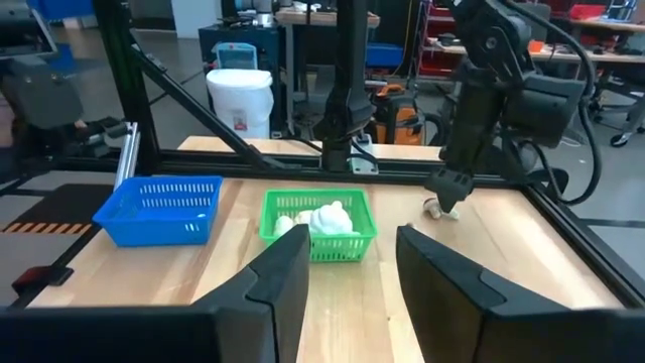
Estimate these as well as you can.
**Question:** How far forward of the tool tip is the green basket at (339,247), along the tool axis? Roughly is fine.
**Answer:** 0.28 metres.

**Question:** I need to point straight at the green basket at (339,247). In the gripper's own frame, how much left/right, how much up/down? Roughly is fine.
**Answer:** Right: 0.01 metres and down: 0.18 metres.

